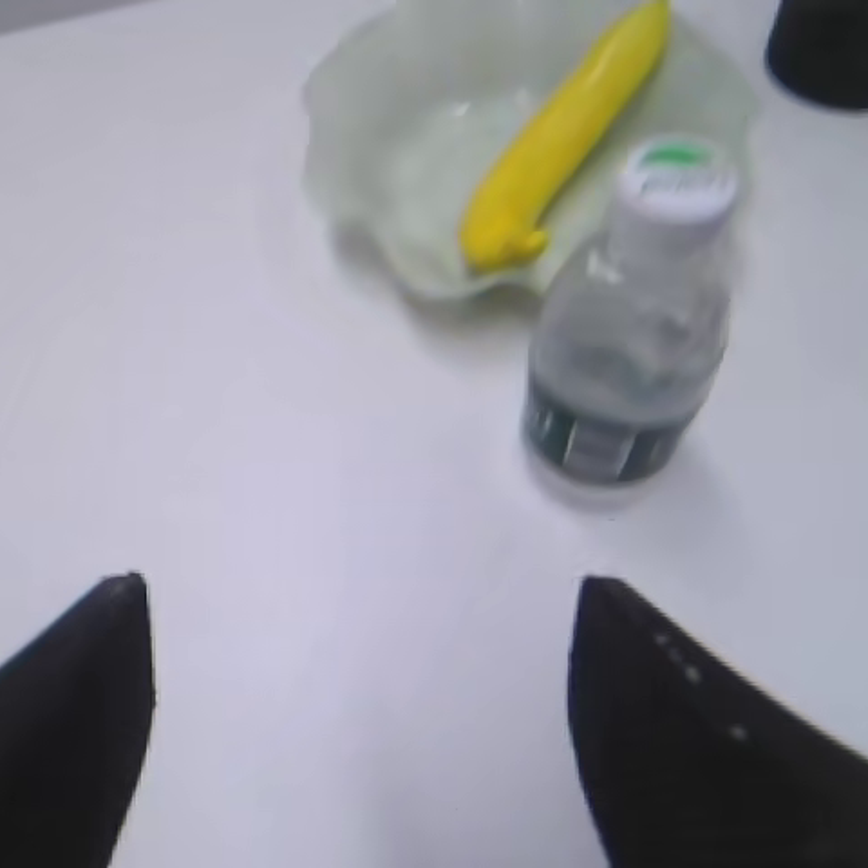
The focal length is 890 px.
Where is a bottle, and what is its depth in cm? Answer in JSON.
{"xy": [633, 326], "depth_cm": 26.2}
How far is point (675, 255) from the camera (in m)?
0.238
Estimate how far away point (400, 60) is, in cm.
46.1
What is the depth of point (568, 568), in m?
0.353
